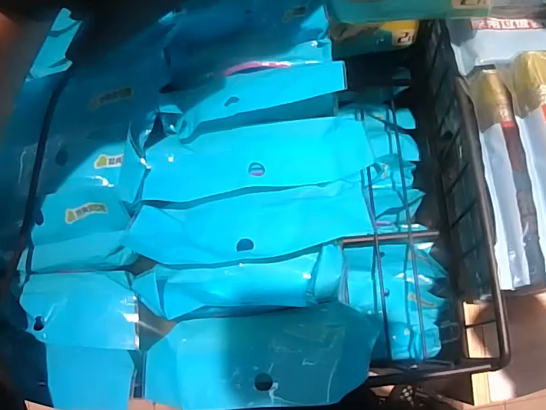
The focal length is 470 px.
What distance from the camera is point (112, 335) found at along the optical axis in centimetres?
25.0

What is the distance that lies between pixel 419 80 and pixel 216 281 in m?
0.31

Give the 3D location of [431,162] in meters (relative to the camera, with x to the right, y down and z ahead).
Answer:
(0.149, -0.041, 0.428)

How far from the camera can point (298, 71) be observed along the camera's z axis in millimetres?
273

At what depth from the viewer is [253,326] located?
25.0 centimetres

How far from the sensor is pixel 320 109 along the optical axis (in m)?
0.28

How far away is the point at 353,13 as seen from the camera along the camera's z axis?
11.53 inches

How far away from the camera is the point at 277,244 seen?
9.63 inches

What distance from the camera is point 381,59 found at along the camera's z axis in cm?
48.6

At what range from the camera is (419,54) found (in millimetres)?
452

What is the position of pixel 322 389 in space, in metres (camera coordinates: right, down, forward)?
(0.023, 0.092, 0.223)

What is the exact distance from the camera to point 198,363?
24.1cm

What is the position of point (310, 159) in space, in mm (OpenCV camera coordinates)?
(21, -26, 268)
